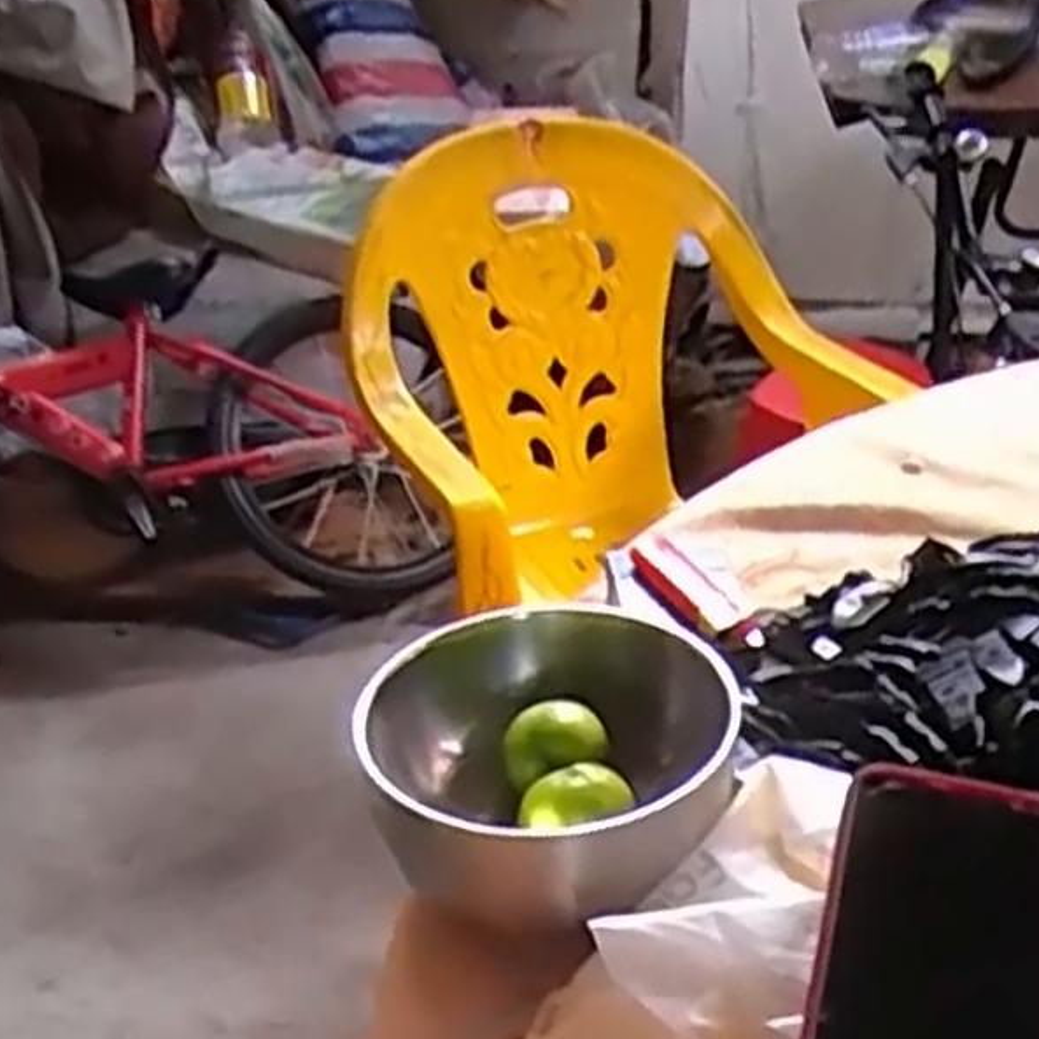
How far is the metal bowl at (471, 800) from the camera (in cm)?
46.1
